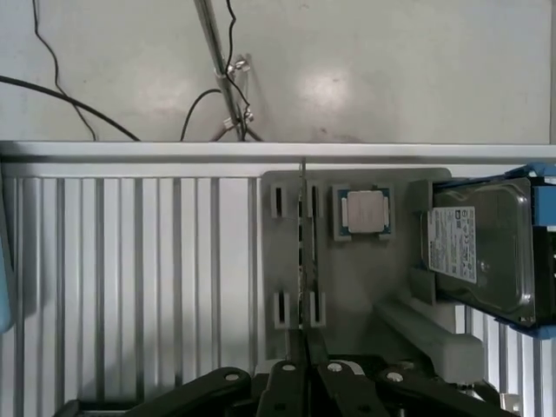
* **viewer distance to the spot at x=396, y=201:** 365 mm.
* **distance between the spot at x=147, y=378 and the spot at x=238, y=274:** 145 mm.
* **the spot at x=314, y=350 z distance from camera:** 123 mm.
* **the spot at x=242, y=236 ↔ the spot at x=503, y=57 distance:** 1435 mm.
